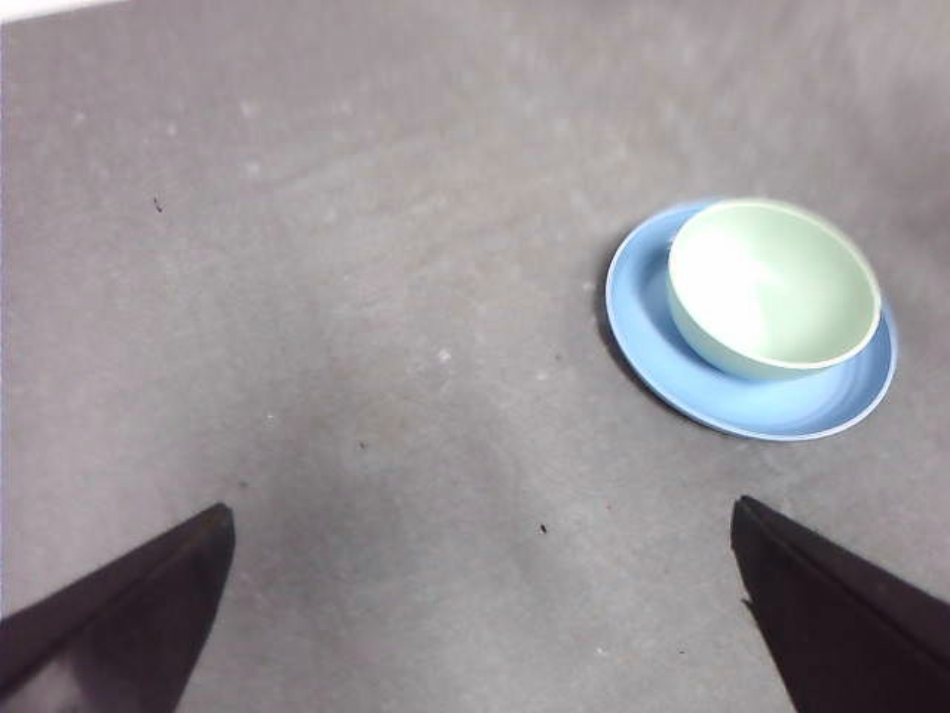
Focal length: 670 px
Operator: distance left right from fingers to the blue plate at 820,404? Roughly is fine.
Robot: Right: 22 cm.
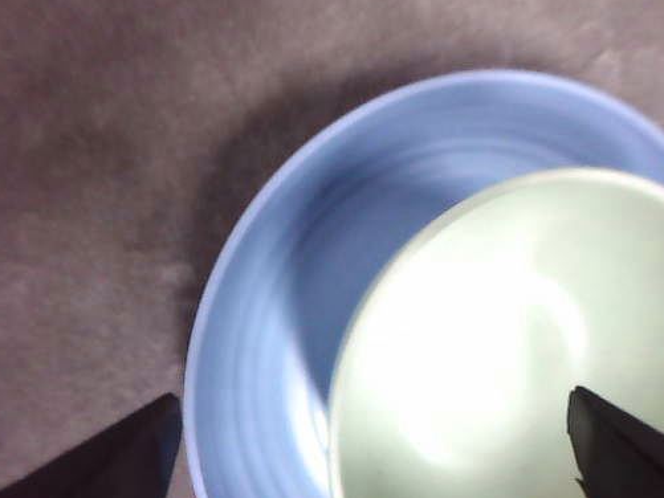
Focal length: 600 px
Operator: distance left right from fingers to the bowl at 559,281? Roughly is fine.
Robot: Right: 6 cm.
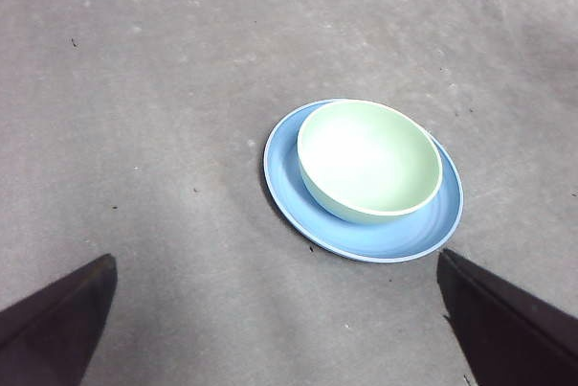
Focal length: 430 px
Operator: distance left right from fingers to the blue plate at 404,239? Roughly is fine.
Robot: Right: 12 cm.
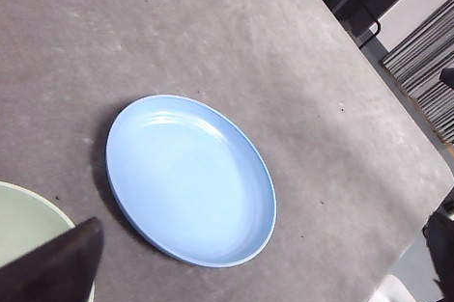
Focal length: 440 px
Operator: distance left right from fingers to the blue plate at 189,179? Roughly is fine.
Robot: Left: 8 cm.
